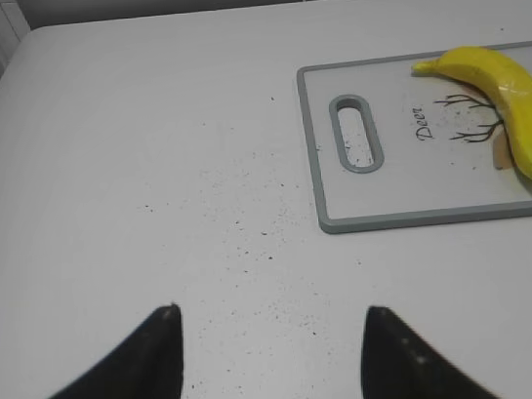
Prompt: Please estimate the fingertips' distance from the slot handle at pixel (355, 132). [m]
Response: 0.378 meters

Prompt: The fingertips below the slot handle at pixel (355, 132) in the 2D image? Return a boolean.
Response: true

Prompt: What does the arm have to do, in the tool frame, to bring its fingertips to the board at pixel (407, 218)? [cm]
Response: right by 11.5 centimeters / down by 6.8 centimeters / forward by 26.8 centimeters

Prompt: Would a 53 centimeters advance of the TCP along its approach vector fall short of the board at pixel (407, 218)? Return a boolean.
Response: false

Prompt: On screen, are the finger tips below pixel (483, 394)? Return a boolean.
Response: false

